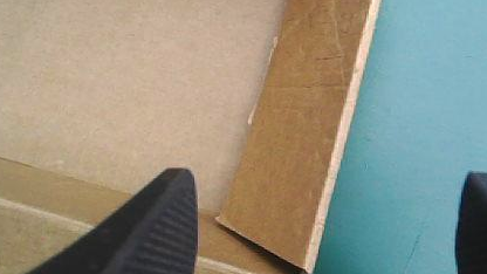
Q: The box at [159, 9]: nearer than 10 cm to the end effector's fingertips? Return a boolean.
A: False
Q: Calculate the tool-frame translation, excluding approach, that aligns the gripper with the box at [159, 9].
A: Left: 10.8 cm, down: 3.1 cm
